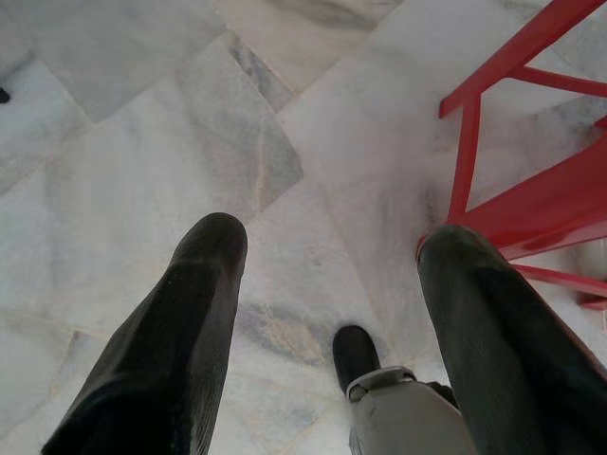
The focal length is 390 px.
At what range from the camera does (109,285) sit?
640 mm

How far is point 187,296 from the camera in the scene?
2.58 inches

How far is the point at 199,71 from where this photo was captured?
0.706 meters

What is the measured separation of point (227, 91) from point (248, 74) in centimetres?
5.1

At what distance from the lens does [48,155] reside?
676mm

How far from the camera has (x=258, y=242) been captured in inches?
25.65

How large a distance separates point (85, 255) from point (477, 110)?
0.661 meters

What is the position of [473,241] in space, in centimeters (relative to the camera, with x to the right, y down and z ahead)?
(3.9, 0.3, 8.9)

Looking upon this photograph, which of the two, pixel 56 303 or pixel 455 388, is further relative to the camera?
pixel 56 303

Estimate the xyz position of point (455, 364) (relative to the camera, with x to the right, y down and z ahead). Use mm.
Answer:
(33, 30, 83)

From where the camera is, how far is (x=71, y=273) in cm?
64.3

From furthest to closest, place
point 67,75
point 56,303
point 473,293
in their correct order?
point 67,75
point 56,303
point 473,293

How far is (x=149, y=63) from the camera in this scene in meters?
0.709

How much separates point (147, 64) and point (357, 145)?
41.1 cm

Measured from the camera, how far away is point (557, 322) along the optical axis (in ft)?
0.217

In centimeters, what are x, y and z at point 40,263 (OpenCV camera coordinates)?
(-44.2, 6.1, 64.5)

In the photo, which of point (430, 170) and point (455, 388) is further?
point (430, 170)

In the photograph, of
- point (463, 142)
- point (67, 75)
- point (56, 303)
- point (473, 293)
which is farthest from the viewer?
point (67, 75)

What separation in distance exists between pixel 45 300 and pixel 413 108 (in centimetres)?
70.9

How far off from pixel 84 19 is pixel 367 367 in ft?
2.629

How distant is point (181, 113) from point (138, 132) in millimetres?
82

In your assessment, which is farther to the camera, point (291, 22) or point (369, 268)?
point (291, 22)

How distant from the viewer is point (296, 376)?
0.616 m
